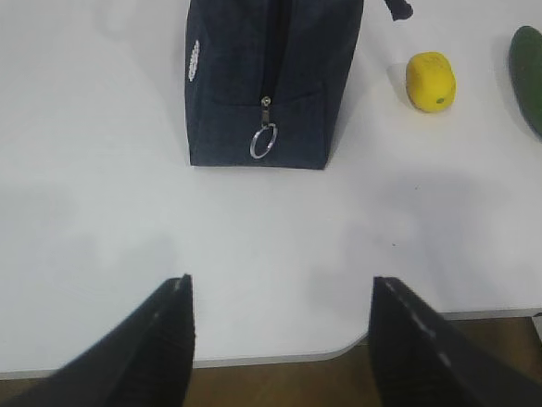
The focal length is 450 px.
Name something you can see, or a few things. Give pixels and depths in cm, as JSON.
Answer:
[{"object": "lunch bag", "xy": [269, 68], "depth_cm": 32.1}]

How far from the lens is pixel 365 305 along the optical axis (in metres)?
0.364

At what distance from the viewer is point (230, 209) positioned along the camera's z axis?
40.4cm

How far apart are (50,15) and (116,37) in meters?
0.088

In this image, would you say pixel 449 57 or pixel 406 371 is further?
pixel 449 57

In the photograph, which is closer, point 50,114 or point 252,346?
point 252,346

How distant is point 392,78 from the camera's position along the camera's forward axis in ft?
1.666

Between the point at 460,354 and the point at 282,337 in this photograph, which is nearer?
the point at 460,354

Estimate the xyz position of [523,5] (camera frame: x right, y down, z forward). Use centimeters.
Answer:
(33.3, -26.2, 59.7)

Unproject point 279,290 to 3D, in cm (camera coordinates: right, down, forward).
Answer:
(0.7, 7.0, 36.7)

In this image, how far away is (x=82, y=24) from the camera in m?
0.530

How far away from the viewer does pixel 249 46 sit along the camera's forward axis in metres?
0.309

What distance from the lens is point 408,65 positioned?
1.617 ft

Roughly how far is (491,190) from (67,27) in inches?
19.34

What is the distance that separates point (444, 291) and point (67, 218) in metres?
0.320

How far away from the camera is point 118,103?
46.7cm

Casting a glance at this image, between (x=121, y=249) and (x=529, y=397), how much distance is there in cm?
34.9

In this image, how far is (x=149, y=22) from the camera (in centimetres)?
53.9
